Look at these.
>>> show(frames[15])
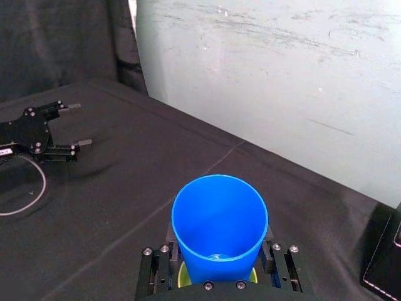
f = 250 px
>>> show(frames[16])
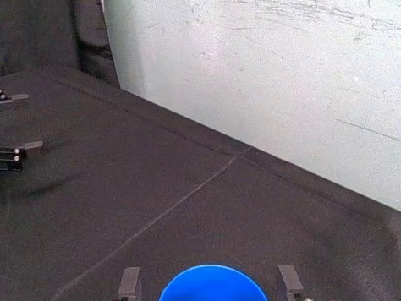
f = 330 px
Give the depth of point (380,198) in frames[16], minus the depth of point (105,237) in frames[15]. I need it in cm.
35.2
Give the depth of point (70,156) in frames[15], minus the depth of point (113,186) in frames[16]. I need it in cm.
-8.6
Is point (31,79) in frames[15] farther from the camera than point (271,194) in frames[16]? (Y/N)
Y
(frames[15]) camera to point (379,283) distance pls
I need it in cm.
26.3
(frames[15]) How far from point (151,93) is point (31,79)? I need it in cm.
55.0
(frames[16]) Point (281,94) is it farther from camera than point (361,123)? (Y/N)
Y
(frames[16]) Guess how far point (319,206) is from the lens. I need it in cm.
40.3
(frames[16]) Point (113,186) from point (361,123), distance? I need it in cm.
48.8
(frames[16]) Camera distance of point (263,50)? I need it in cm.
74.2
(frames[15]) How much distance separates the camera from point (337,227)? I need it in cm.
34.3
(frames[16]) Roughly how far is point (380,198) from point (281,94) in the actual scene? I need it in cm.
29.8
